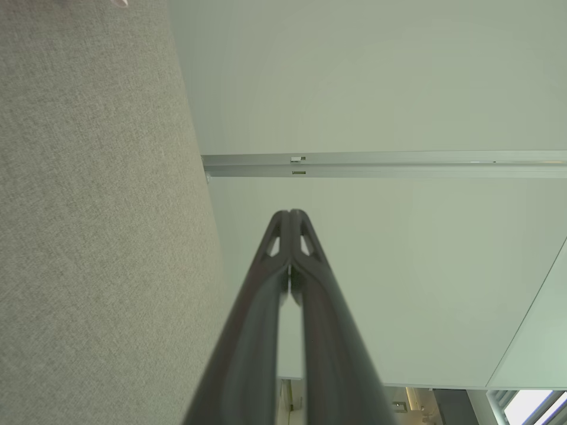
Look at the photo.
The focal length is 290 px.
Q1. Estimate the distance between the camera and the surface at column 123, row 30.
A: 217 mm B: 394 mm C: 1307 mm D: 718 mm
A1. A

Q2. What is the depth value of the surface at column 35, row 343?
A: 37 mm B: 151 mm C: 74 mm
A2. B

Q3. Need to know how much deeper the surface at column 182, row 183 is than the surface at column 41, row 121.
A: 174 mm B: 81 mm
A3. A

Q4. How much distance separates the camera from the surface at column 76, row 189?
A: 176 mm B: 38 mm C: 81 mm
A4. A

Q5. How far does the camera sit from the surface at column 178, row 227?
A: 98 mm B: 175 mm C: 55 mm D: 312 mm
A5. D

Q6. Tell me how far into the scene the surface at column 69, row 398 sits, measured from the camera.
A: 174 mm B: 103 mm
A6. A

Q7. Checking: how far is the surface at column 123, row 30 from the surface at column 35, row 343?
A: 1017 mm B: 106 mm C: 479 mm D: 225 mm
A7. D

